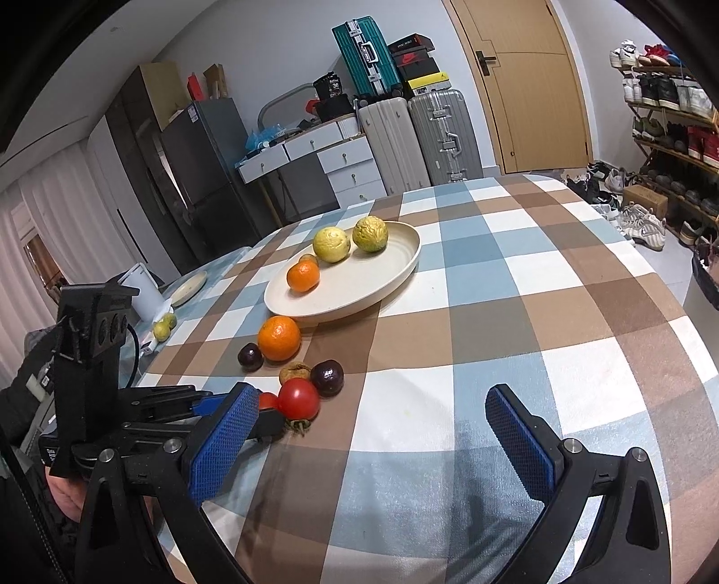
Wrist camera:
distance from camera to the spot at pixel [365, 347]: 9.1 inches
depth to the spot at pixel [264, 186]: 73.6 inches
depth order the spot at pixel [322, 294] vs the spot at pixel [357, 410] - farther: The spot at pixel [322, 294]
the spot at pixel [523, 230]/the spot at pixel [502, 300] farther from lens: The spot at pixel [523, 230]
the spot at pixel [401, 384] range from camera: 7.5 inches
3D dist the spot at pixel [401, 384] to the spot at pixel [365, 347]: 2.1 inches
